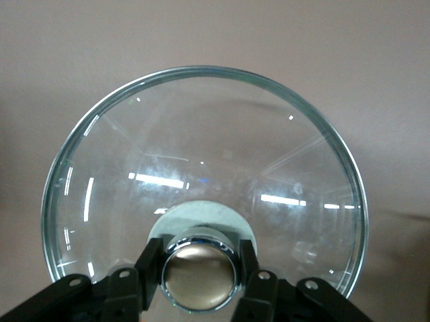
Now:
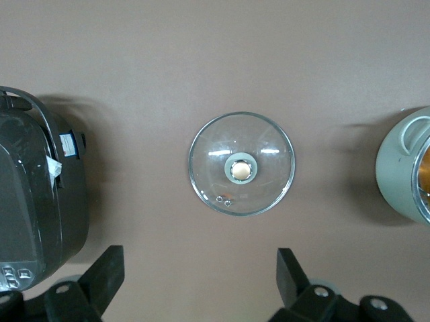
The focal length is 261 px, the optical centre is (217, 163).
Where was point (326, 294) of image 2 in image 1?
on the gripper
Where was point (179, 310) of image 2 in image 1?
out of view
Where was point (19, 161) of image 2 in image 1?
out of view
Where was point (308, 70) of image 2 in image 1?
[364, 108]
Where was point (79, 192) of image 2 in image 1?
out of view
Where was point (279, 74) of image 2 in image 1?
[315, 103]
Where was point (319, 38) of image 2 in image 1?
[398, 56]
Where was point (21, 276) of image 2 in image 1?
out of view
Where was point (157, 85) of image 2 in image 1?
[90, 73]
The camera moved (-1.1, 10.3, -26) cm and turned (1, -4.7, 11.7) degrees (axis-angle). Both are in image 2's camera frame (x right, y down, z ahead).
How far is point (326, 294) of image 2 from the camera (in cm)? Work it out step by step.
In image 1: it moves with the camera, so can't triangulate
Depth by eye: about 10.3 cm
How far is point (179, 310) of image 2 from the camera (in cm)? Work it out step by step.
In image 1: out of view, so can't triangulate
Depth by eye: about 66.5 cm
